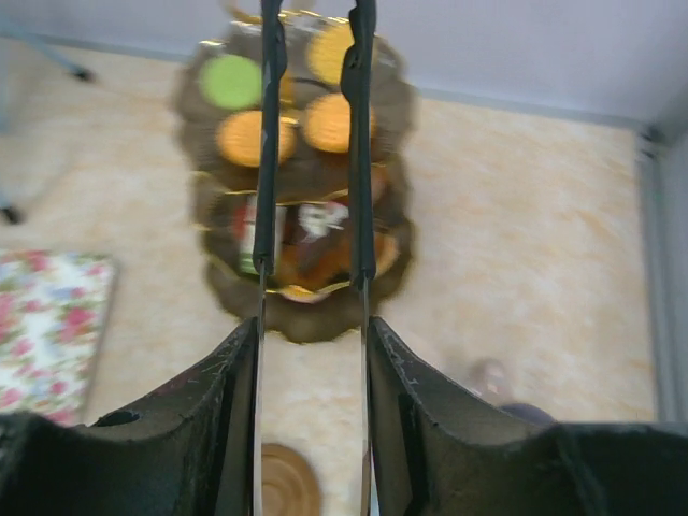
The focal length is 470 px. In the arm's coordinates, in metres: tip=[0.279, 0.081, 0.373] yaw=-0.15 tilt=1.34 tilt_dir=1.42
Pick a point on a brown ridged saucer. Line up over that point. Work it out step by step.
Brown ridged saucer: pixel (291, 491)
Where the gripper would land: (324, 442)
Error right in the image ≈ -0.032 m
Error up in the image ≈ -0.045 m
Image right, in the arm's axes = (cos(yaw), sin(yaw)) = (cos(-0.15), sin(-0.15)) = (0.989, -0.149)
Image up, in the arm's axes = (-sin(yaw), cos(yaw)) = (0.149, 0.989)
Move = error right * image right + error up * image up = -0.032 * (0.989, -0.149) + (-0.045) * (0.149, 0.989) = (-0.038, -0.040) m
New position = tip + move = (0.279, 0.081) + (-0.038, -0.040) = (0.241, 0.041) m
Distance to move = sqrt((-0.038)^2 + (-0.040)^2) = 0.055 m
Lined up before moving (within 0.02 m)? 0.055 >= 0.02, so no
